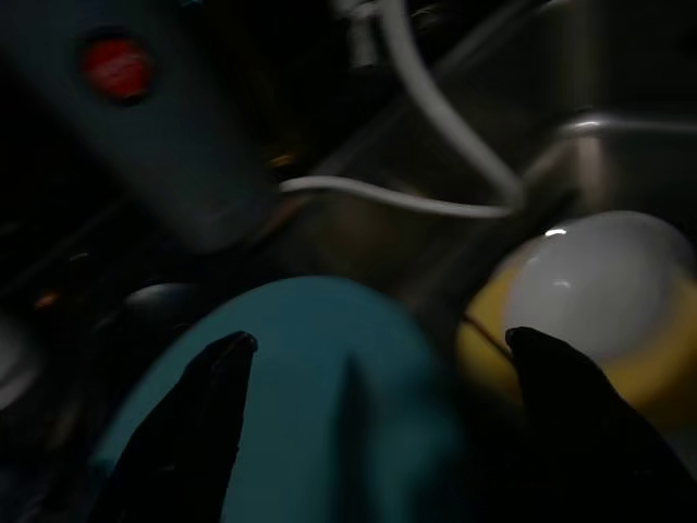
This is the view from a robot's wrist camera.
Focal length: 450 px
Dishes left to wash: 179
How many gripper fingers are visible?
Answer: Two
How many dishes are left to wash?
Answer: 179 dishes
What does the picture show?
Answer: A dim, blurry view of a gripper over a metal sink area with a teal round item, a yellow and white item, a white cord and a grey object with a red spot.
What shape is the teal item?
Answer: Round
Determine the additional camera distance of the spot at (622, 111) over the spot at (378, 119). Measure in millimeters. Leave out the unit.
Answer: 103
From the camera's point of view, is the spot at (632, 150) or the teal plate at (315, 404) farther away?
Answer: spot at (632, 150)
